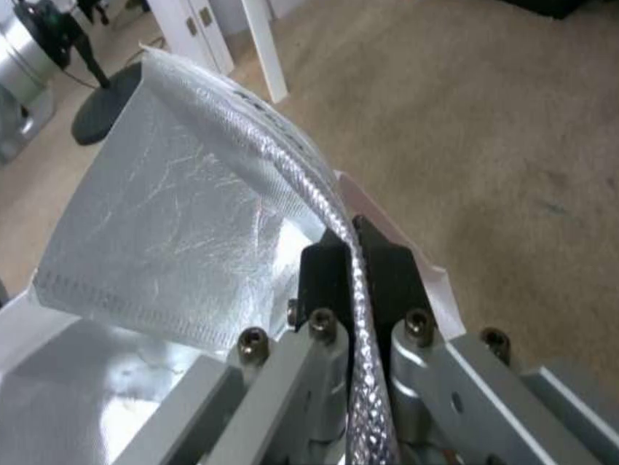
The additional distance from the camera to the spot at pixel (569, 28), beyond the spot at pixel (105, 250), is 0.59 meters.
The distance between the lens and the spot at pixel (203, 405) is 0.07 meters.
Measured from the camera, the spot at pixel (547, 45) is 0.79 meters away.
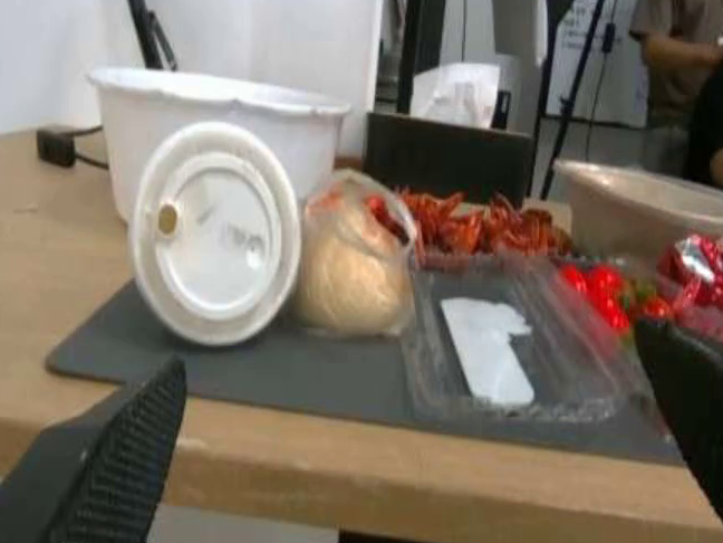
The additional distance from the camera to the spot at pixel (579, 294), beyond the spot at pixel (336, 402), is 0.09 meters.
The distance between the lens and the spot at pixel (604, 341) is 0.30 meters.
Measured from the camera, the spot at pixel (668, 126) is 1.94 meters away.
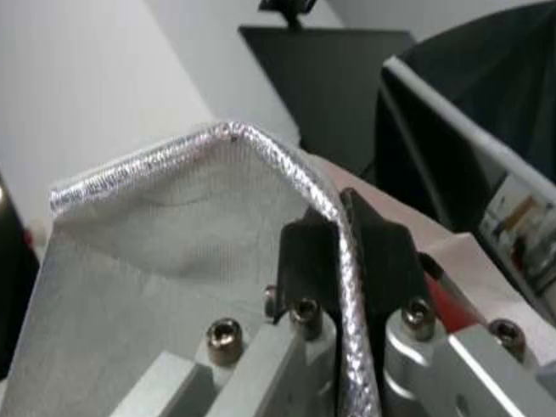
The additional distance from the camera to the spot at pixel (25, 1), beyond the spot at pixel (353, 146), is 0.57 meters.
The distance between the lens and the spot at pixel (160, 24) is 1.14 meters.
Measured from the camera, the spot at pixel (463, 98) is 1.11 meters away.
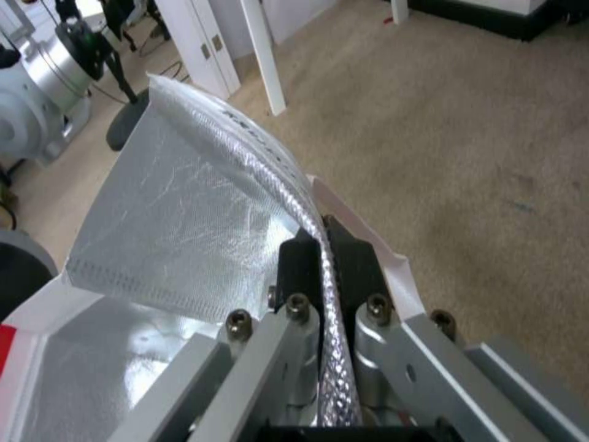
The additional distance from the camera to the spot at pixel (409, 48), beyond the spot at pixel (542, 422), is 0.92 meters.
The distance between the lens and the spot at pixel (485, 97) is 0.75 meters.
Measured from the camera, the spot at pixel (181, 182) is 0.19 meters away.
